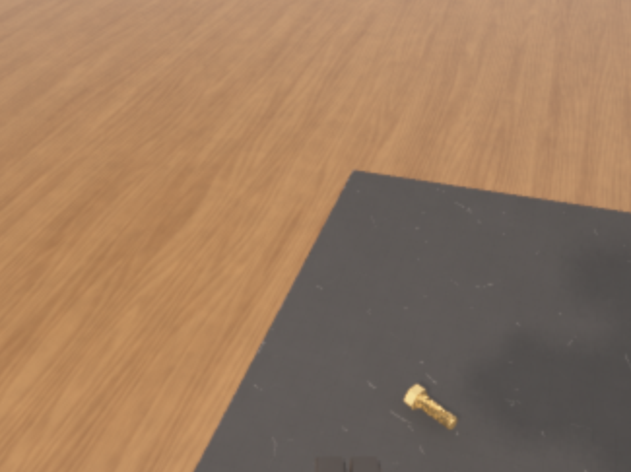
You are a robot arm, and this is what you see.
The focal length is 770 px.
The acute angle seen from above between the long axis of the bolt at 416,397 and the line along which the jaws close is 48°.
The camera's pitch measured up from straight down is 54°.
